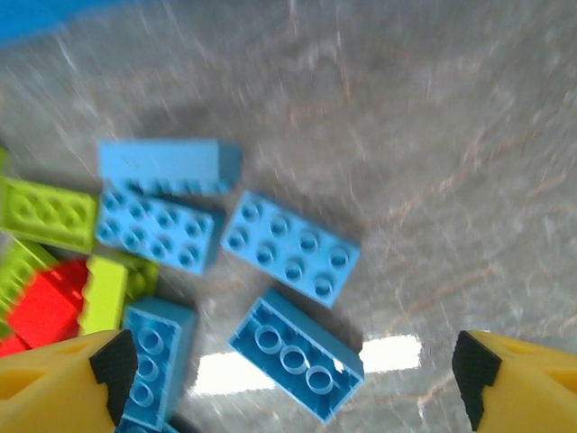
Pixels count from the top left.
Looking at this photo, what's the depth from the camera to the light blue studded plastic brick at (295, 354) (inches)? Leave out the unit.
7.3
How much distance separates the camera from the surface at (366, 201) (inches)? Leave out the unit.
7.2
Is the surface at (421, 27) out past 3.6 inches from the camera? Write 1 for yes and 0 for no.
1
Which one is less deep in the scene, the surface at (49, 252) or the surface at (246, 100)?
surface at (246, 100)
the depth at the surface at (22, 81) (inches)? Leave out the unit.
8.4
